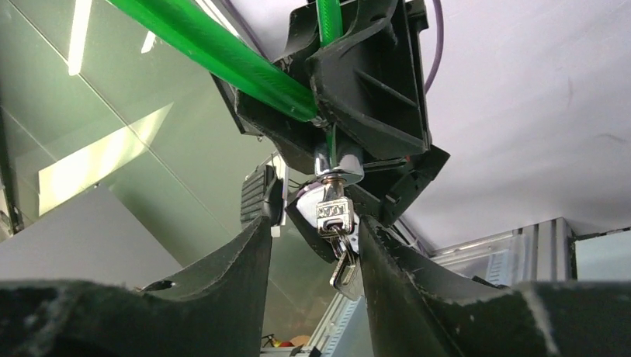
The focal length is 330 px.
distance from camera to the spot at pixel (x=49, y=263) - 1599 mm
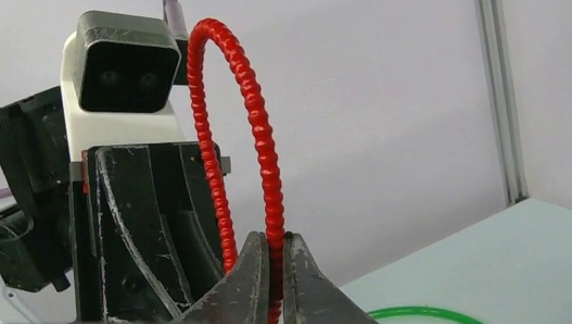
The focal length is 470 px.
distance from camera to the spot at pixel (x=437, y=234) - 917 mm
